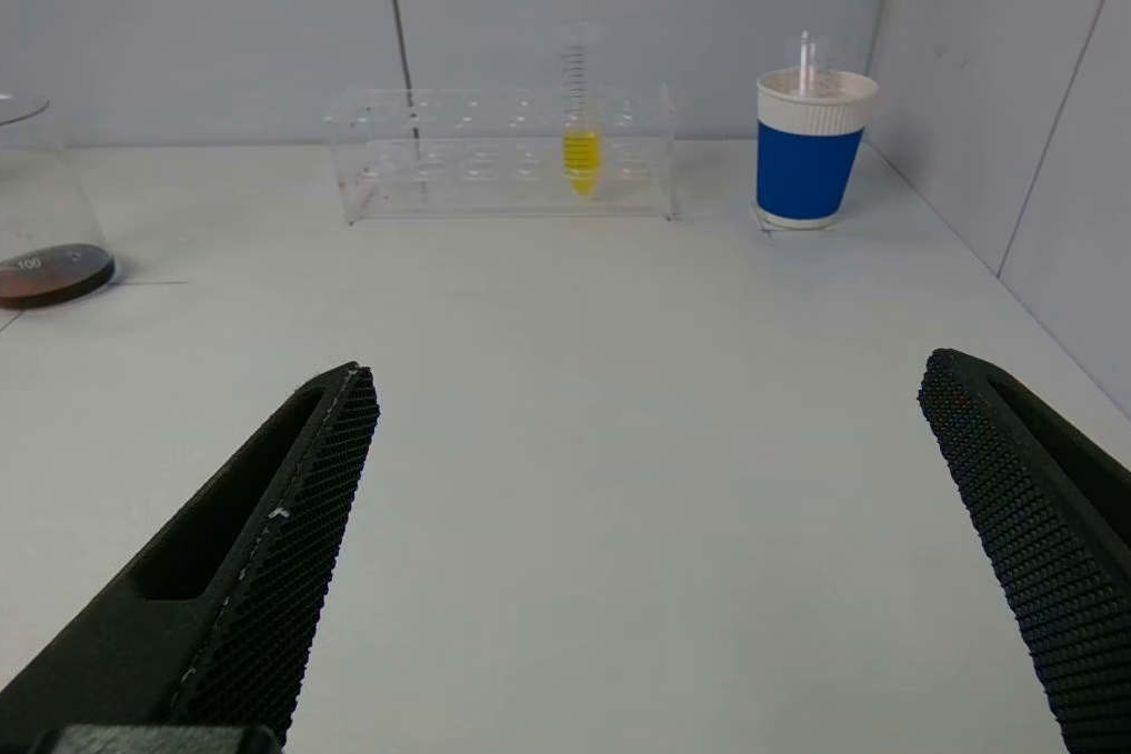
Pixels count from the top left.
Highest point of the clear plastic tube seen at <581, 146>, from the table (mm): 81
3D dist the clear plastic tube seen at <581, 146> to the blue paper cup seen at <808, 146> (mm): 151
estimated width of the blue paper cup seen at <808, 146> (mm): 63
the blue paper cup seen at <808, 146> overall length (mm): 100
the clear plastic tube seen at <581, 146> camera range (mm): 500
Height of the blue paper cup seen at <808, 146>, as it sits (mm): 90
